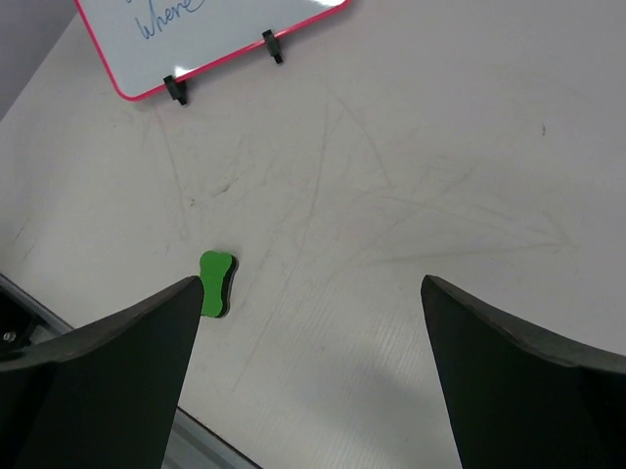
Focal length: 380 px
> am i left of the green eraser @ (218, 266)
No.
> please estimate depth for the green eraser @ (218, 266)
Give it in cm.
42
